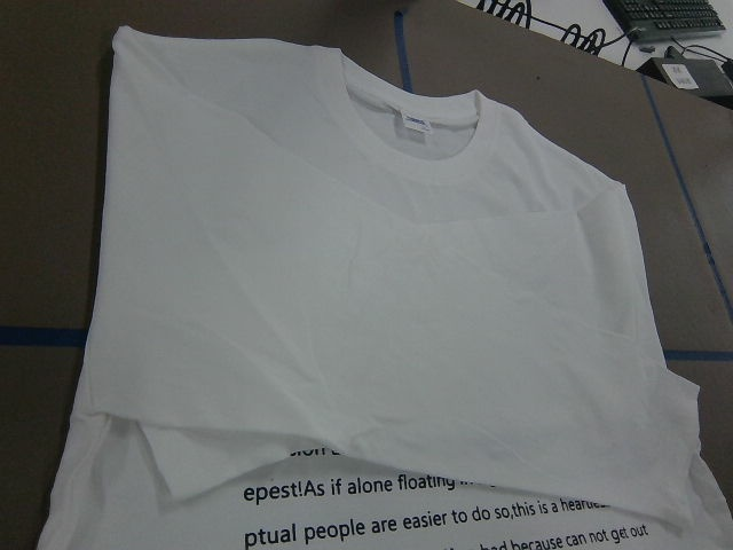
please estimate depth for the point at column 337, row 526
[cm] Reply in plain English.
In this image, the depth of the point at column 337, row 526 is roughly 30.8 cm.
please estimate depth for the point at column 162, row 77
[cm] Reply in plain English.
In this image, the depth of the point at column 162, row 77 is roughly 37.4 cm.
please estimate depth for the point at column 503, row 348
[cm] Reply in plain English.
In this image, the depth of the point at column 503, row 348 is roughly 41.8 cm.
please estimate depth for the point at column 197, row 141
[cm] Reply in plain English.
In this image, the depth of the point at column 197, row 141 is roughly 36.7 cm.
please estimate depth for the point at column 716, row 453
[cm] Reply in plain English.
In this image, the depth of the point at column 716, row 453 is roughly 49.3 cm.
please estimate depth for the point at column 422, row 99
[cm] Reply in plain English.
In this image, the depth of the point at column 422, row 99 is roughly 49.5 cm.
